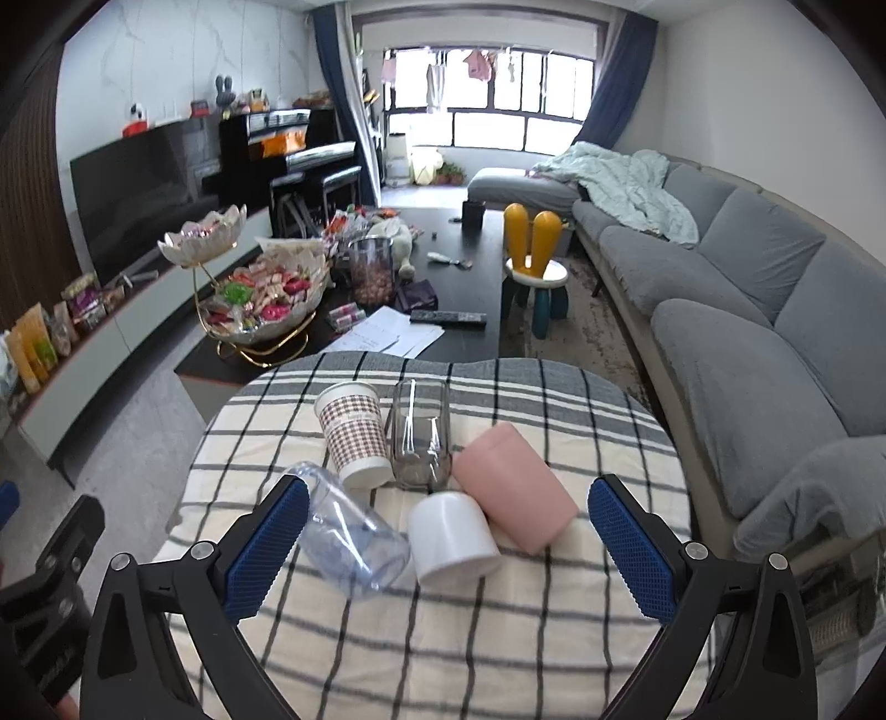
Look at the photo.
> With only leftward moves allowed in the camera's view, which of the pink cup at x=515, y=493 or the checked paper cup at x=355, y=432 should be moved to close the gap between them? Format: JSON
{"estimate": "the pink cup"}
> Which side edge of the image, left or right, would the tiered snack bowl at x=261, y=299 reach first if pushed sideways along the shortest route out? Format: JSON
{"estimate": "left"}
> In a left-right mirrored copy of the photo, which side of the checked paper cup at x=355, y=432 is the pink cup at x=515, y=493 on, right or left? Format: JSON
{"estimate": "left"}
